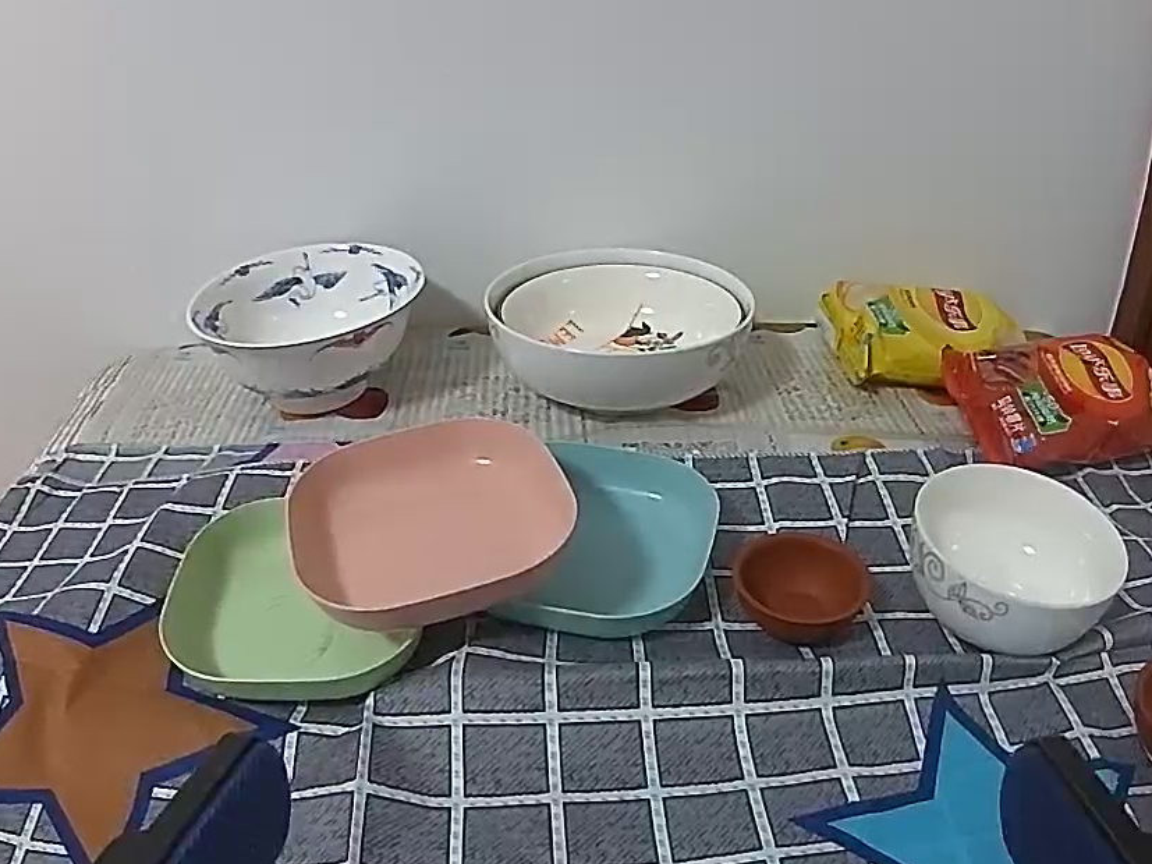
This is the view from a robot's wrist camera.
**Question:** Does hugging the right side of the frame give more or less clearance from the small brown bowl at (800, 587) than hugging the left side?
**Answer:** Less

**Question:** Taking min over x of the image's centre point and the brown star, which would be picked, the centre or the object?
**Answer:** The object

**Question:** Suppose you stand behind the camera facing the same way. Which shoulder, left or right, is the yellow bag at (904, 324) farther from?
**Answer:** Left

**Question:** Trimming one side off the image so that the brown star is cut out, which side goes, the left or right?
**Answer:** Left

